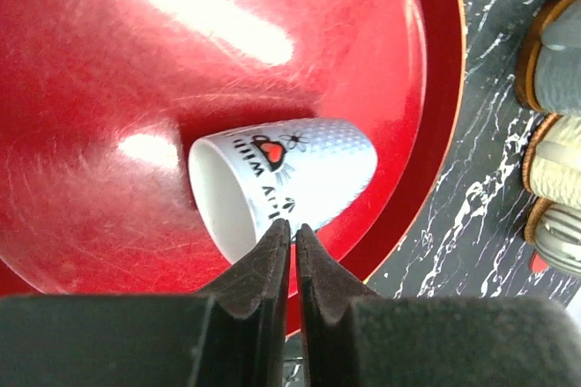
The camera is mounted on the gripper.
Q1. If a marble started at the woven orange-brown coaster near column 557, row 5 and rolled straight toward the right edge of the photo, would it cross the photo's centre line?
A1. No.

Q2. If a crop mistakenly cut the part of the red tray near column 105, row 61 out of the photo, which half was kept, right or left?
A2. Right.

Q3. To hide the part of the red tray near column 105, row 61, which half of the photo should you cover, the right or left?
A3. Left.

